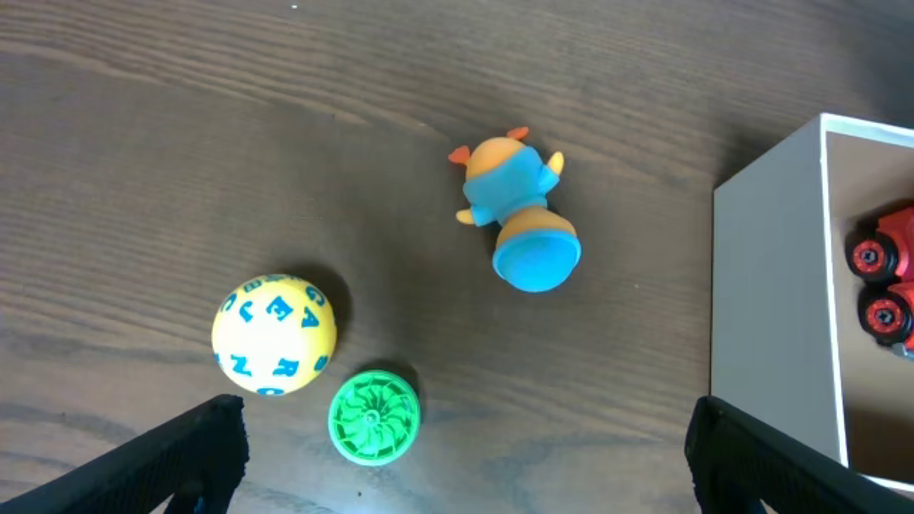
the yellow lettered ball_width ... 6 cm
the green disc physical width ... 5 cm
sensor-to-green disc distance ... 26 cm
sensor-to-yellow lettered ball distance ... 23 cm
